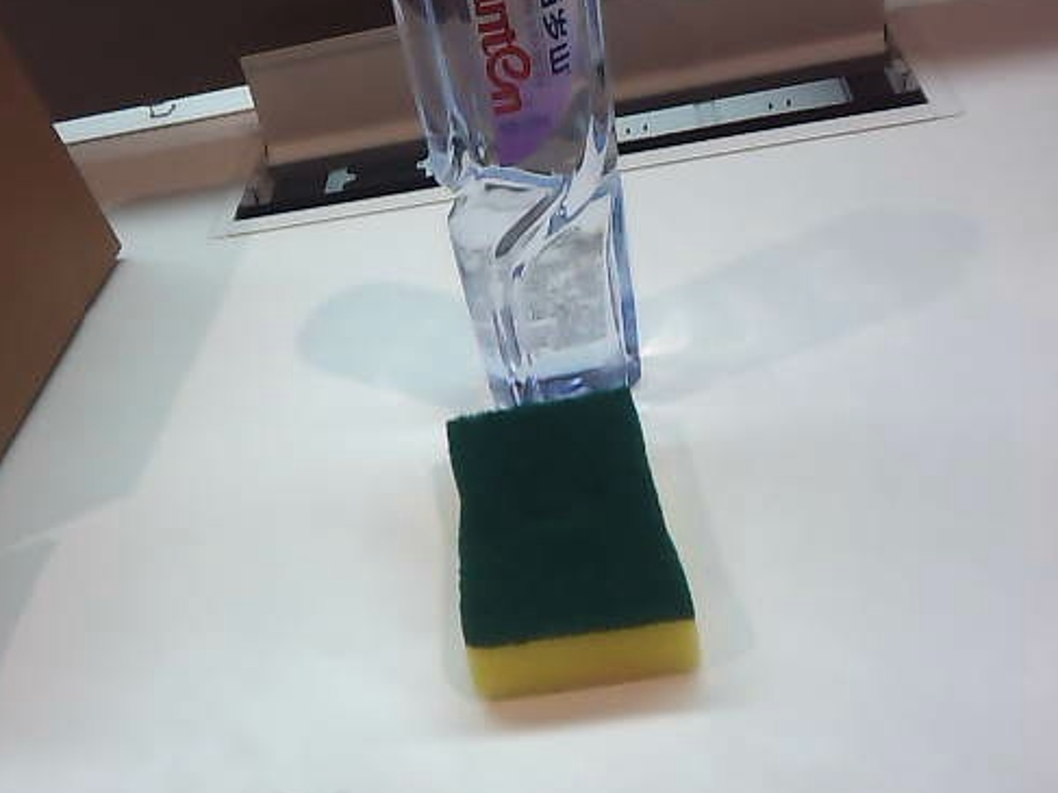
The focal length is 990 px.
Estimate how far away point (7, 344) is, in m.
0.472
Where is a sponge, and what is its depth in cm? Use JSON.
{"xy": [574, 583], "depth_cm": 30.3}
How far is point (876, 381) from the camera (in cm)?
36.8
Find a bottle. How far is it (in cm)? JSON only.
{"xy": [496, 1], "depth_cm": 27.2}
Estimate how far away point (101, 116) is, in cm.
73.7
